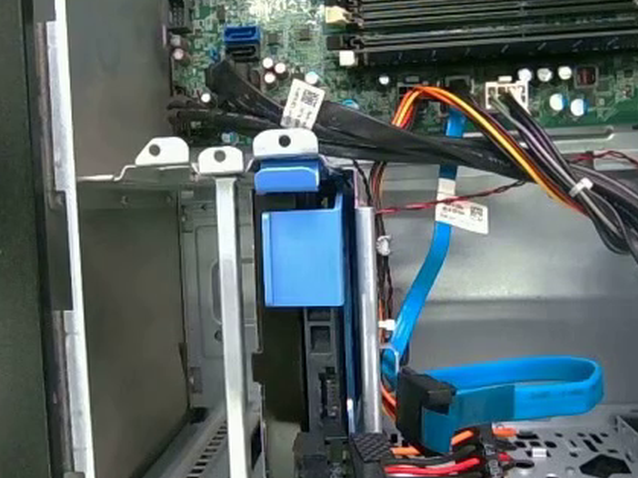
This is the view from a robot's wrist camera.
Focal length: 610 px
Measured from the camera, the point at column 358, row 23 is 28.4 cm away.
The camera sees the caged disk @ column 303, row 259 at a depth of 16.3 cm.
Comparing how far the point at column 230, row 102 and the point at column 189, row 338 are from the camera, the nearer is the point at column 230, row 102.
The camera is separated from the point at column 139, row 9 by 26.1 cm.
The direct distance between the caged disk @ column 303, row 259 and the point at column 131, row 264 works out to 11.7 cm.
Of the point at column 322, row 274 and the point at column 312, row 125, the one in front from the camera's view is the point at column 322, row 274.
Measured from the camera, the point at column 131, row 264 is 25.2 cm away.
